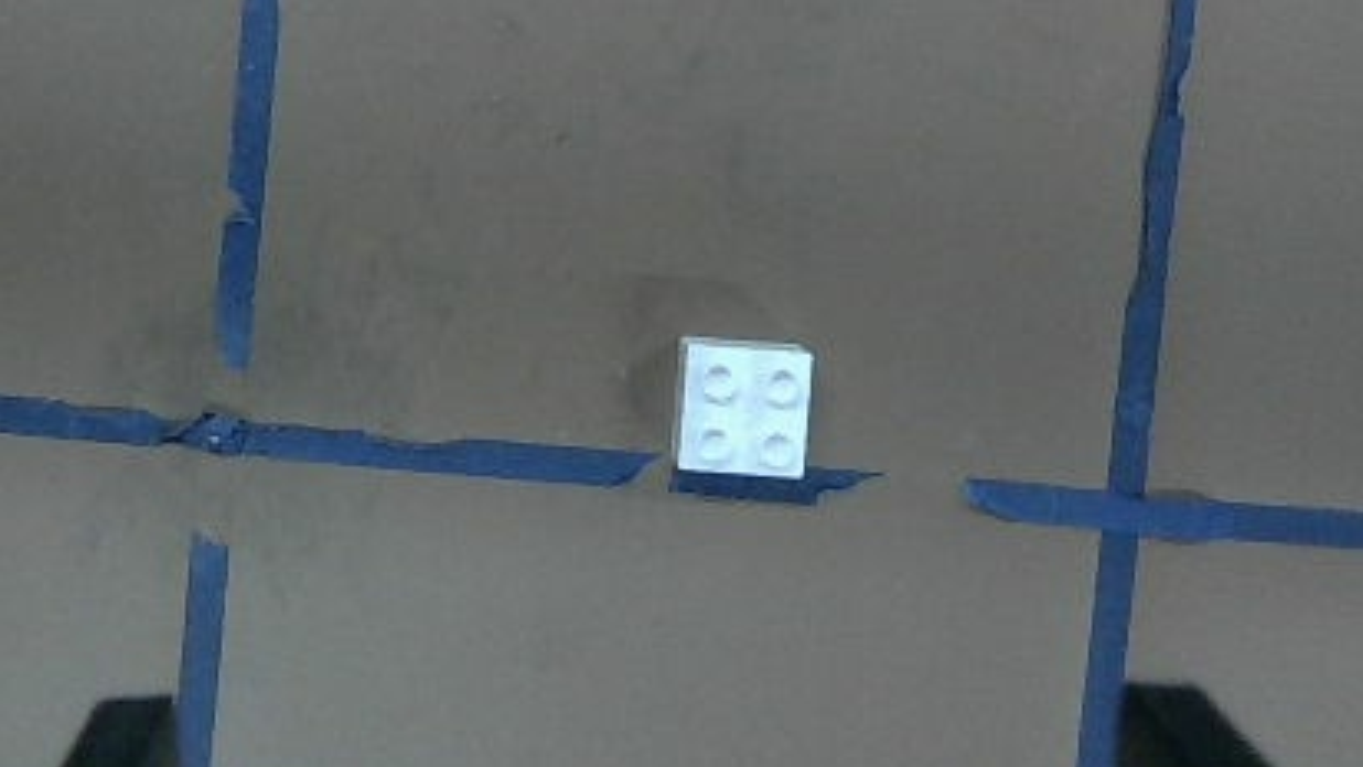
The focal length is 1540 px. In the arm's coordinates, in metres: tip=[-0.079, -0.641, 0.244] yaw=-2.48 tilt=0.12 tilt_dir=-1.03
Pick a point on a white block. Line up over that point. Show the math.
White block: pixel (742, 388)
Spot straight below the gripper: (562, 404)
Gap right in the image ≈ 0.044 m
Gap up in the image ≈ 0.006 m
Image right, in the arm's axes = (cos(yaw), sin(yaw)) = (cos(-2.48), sin(-2.48)) = (-0.789, -0.614)
Image up, in the arm's axes = (-sin(yaw), cos(yaw)) = (0.614, -0.789)
Move = gap right × image right + gap up × image up = 0.044 × (-0.789, -0.614) + 0.006 × (0.614, -0.789) = (-0.031, -0.032) m
Goal = tip + move = (-0.079, -0.641) + (-0.031, -0.032) = (-0.110, -0.673) m
Length of the move = √((-0.031)² + (-0.032)²) = 0.045 m
Lined up to begin with (within 0.02 m)? 0.045 ≥ 0.02, so no
